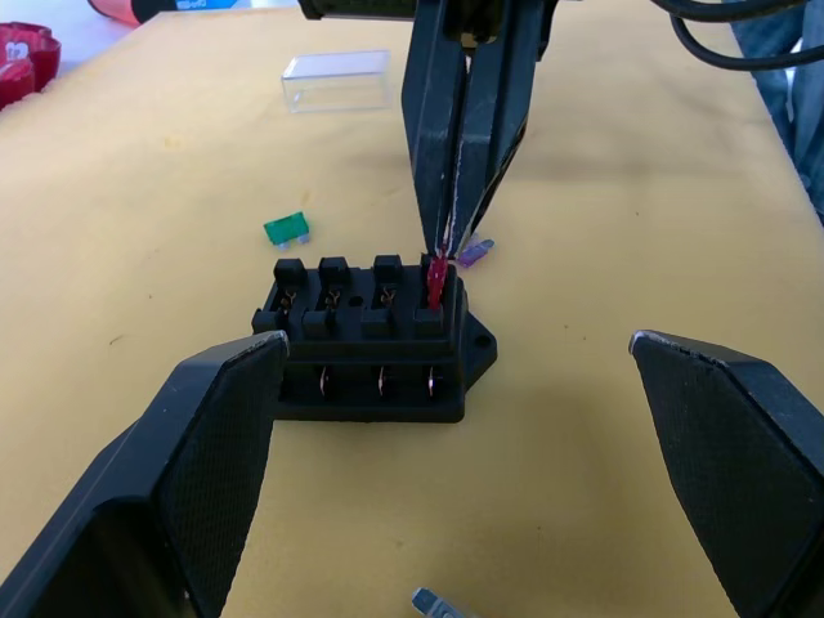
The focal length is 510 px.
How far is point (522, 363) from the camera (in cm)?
16.0
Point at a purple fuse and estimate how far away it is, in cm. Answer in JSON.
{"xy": [477, 252], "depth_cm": 20.0}
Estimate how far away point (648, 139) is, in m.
0.248
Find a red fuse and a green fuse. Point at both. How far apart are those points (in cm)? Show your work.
Red fuse: at (437, 277), depth: about 14.4 cm
Green fuse: at (286, 231), depth: about 22.4 cm
Gap in the image plane: about 6.7 cm
Depth gap = 22.4 - 14.4 = 8.0 cm
Total distance = sqrt(gap in the image plane^2 + depth gap^2) = sqrt(6.7^2 + 8.0^2) = 10.4 cm
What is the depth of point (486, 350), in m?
0.161
